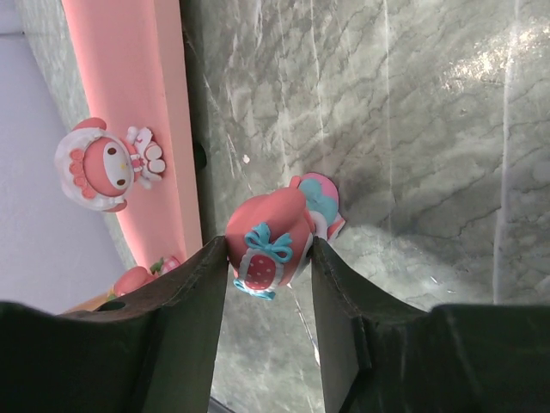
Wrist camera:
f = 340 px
1. Depth order question: does point (454, 239) come after point (45, 131) going away from the camera? True or false?
false
2. Which of these is closer to the viewer: point (208, 139) or the pink toy at (267, 245)? Answer in a sentence.
The pink toy at (267, 245) is nearer the lens.
3. Which one is more in the foreground, point (435, 245) or point (174, 290)? Answer in a sentence.
Point (174, 290) is closer to the camera.
4. Please tell me the depth of point (443, 101) as seen from the camera. Answer in a sentence.
I'd say 11.2 cm.
5. Say the depth of point (416, 155). Tell me briefly.
Somewhere near 12.5 cm.
6. How far apart, point to point, are the pink toy at (267, 245) and point (208, 139)? Tell me briefly.
Best guess: 12.9 cm.
7. Checking: how far is point (416, 155) from point (435, 245)? Answer in a sentence.
It's about 3.6 cm.
